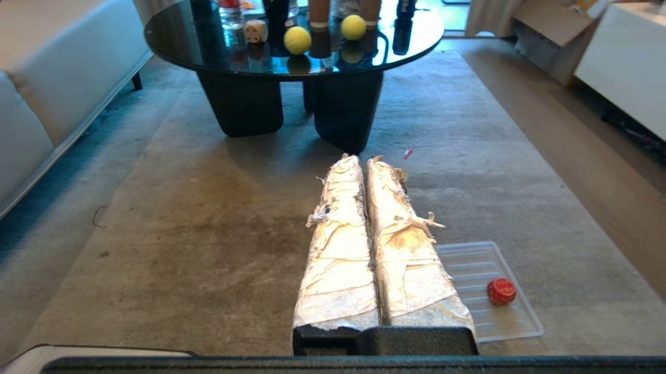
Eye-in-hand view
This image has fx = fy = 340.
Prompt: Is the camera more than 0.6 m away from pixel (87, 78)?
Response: Yes.

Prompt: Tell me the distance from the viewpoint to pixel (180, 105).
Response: 1.50 m.

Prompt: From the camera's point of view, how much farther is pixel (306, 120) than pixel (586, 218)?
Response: 0.39 m.

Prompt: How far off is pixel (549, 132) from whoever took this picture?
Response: 1.39 m.

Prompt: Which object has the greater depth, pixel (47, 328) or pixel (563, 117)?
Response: Pixel (563, 117).

